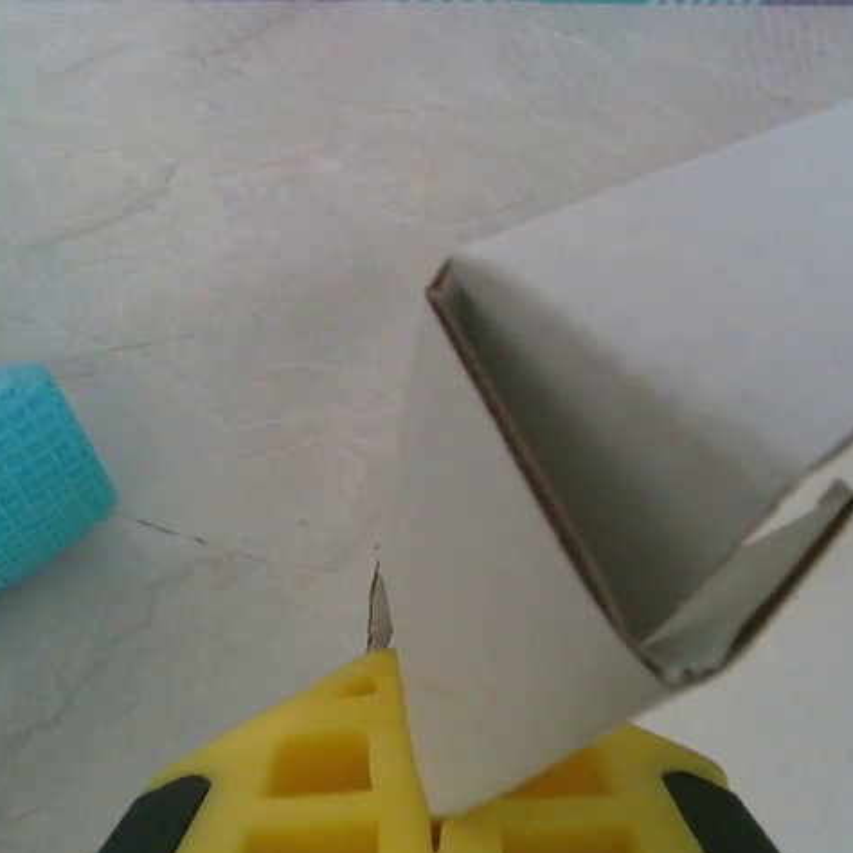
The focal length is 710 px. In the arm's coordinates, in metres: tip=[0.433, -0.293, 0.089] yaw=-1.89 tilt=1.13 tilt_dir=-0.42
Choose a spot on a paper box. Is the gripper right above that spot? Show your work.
Paper box: pixel (652, 373)
Going straight down, the gripper lands at: (434, 701)
Gap right in the picture: about 0.003 m
Gap up in the picture: about 0.003 m
Picture right, in the arm's axes = (cos(yaw), sin(yaw)) = (cos(-1.89), sin(-1.89)) = (-0.314, -0.949)
Picture up, in the arm's axes = (-sin(yaw), cos(yaw)) = (0.949, -0.314)
Move = gap right * picture right + gap up * picture up = 0.003 * (-0.314, -0.949) + 0.003 * (0.949, -0.314) = (0.002, -0.004) m
Target = tip + move = (0.433, -0.293) + (0.002, -0.004) = (0.435, -0.297) m
Length of the move = sqrt(0.002^2 + (-0.004)^2) = 0.004 m
Lined up (within 0.02 m)? 0.004 < 0.02, so yes
